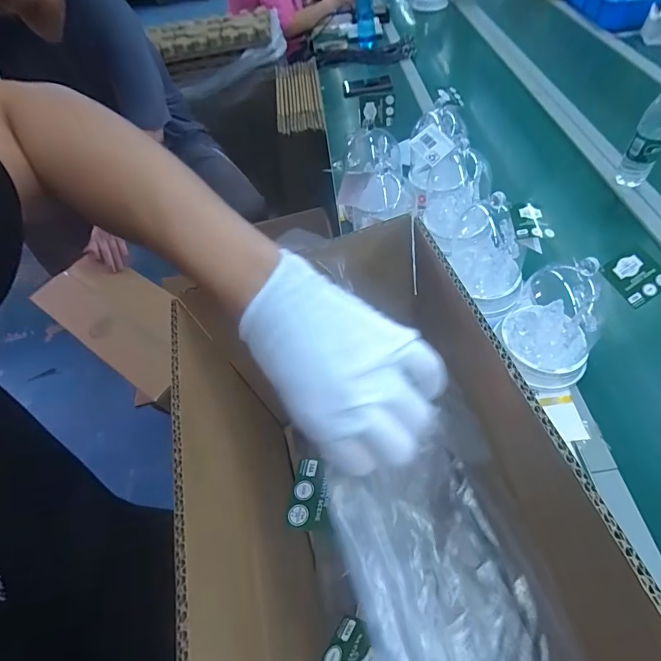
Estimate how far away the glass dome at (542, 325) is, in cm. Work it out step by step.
Endpoints: (548, 265), (548, 393)
Physical size ≈ 19.5 cm
Size in pixels = 393 - 265 = 128 px
Focal length ≈ 400 px
Distance = focal length * physical size / size in pixels = 400 * 19.5 / 128 = 60.9 cm
